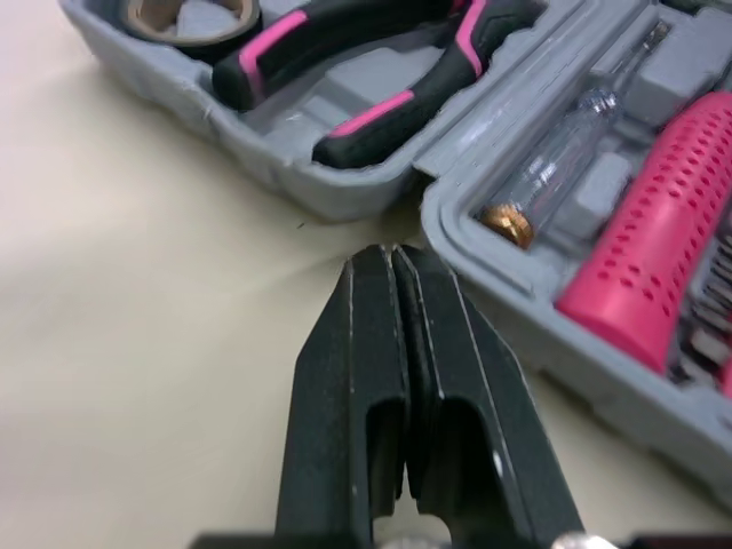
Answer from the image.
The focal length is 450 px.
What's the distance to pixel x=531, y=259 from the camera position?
Approx. 9.8 cm.
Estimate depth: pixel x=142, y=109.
Approx. 13.9 cm.
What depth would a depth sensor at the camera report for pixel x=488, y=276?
Approx. 9.1 cm.
